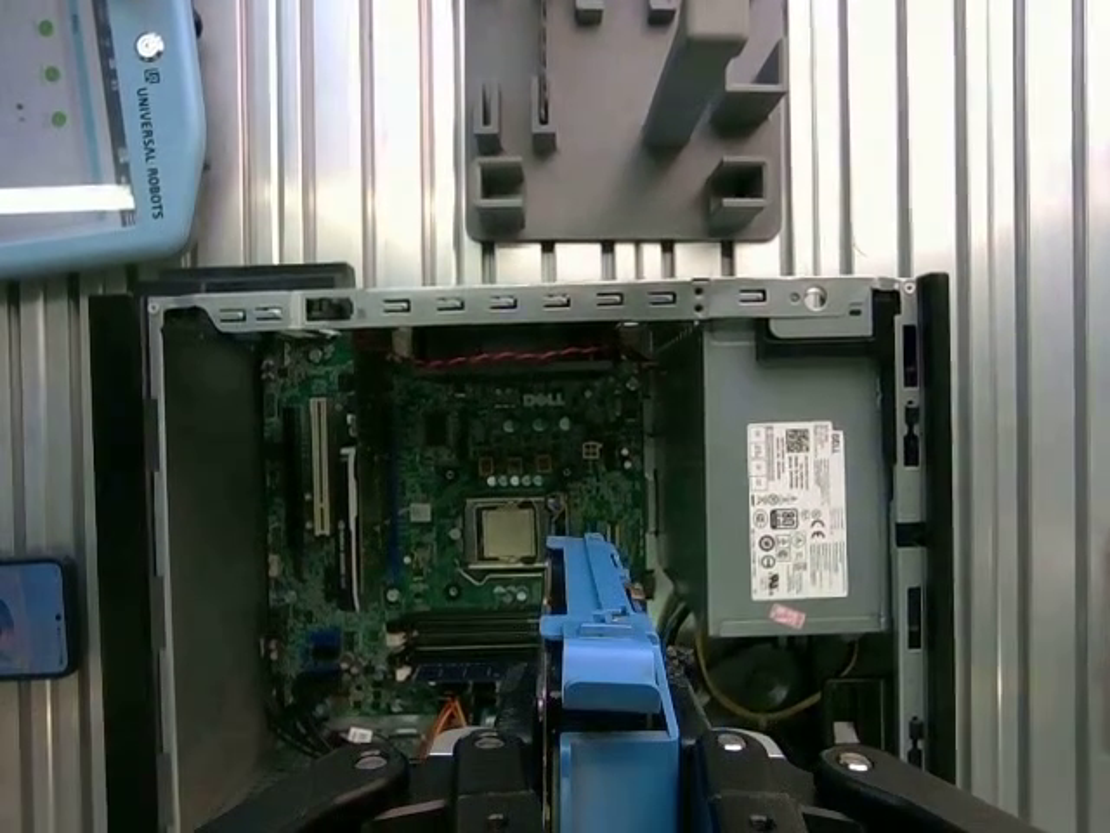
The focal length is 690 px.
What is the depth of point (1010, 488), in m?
0.457
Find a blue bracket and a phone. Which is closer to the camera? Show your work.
Blue bracket: at (618, 773), depth ≈ 12.0 cm
Phone: at (37, 585), depth ≈ 44.3 cm
Compare the depths: 12.0 < 44.3
Closer to the camera: blue bracket
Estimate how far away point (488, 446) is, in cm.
43.9
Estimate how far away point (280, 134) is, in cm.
45.2
